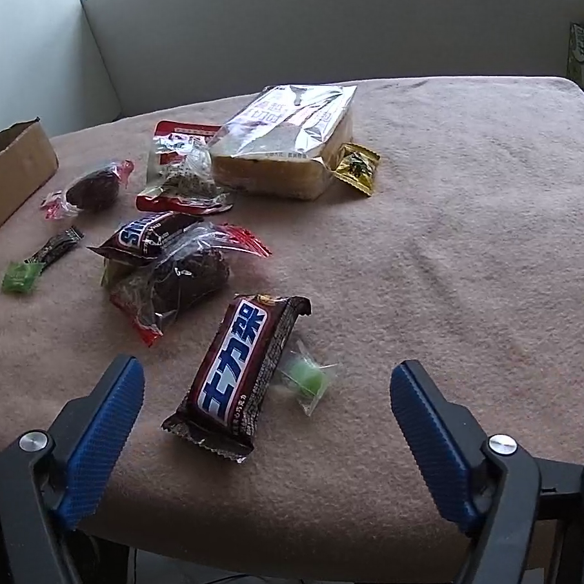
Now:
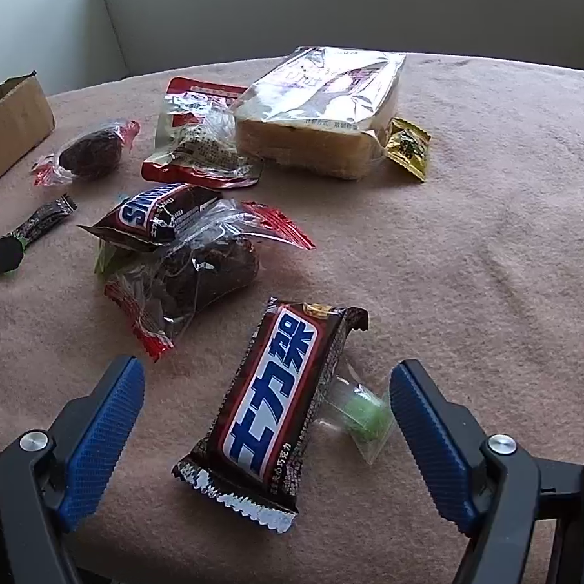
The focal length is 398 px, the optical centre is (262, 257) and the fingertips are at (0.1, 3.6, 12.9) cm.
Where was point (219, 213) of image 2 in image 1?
[197, 233]
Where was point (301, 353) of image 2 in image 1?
[255, 330]
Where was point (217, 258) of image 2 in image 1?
[194, 267]
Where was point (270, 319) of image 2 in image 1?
[232, 308]
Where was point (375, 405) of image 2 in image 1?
[312, 368]
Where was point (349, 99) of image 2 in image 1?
[302, 132]
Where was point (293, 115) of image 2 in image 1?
[256, 150]
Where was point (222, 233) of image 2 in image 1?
[197, 247]
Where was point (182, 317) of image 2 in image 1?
[169, 312]
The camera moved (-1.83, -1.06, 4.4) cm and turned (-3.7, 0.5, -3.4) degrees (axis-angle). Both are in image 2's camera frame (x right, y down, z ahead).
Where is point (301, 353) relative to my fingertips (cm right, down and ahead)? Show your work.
Match in image 1: (255, 330)
Lens distortion: small
Without the rotation = (255, 330) rotated by (3.7, -0.5, 3.4) degrees = (248, 303)
Disparity in x = 248 - 301 = -53 px
Pixels from centre = 248 - 262 = -14 px
Depth = (focal length * move right - pixels from centre * move ahead) / disparity = (398 * (-1.83) - (-14) * 4.4) / (-53) = (-728.34 - (-61.6)) / (-53) = -666.74 / (-53) = 12.6 cm
Right of the camera = (x - centre x) * depth / focal length = (301 - 262) * 12.6 / 398 = 1.2 cm
Down from the camera = (y - centre y) * depth / focal length = (353 - 257) * 12.6 / 398 = 3.0 cm
Offset = (right, down, depth) - fingertips = (1.2, 3.0, 12.6) - (0.1, 3.6, 12.9) = (1.1, -0.6, -0.3) cm
Between the fingers? yes
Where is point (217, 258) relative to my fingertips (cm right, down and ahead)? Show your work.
Match in image 1: (194, 267)
Lens distortion: small
Without the rotation = (194, 267) rotated by (3.7, -0.5, 3.4) degrees = (191, 237)
Disparity in x = 191 - 217 = -26 px
Pixels from centre = 191 - 262 = -71 px
Depth = (focal length * move right - pixels from centre * move ahead) / disparity = (398 * (-1.83) - (-71) * 4.4) / (-26) = (-728.34 - (-312.4)) / (-26) = -415.94 / (-26) = 16.0 cm
Right of the camera = (x - centre x) * depth / focal length = (217 - 262) * 16.0 / 398 = -1.8 cm
Down from the camera = (y - centre y) * depth / focal length = (258 - 257) * 16.0 / 398 = 0.0 cm
Offset = (right, down, depth) - fingertips = (-1.8, 0.0, 16.0) - (0.1, 3.6, 12.9) = (-1.9, -3.6, 3.1) cm
Between the fingers? no
